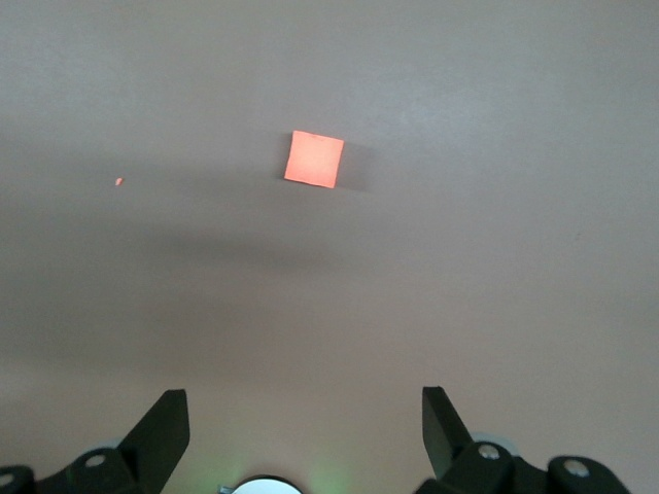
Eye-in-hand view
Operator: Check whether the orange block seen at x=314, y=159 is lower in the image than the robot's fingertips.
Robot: No.
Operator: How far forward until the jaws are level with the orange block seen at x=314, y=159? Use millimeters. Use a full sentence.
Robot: The forward distance from the fingertips along the gripper's axis to the orange block seen at x=314, y=159 is 350mm.
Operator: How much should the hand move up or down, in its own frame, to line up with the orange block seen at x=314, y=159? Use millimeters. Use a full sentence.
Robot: Looking through the wrist camera, the vertical separation between the gripper's forward line and the orange block seen at x=314, y=159 is 132mm up.
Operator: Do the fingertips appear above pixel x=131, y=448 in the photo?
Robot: Yes.
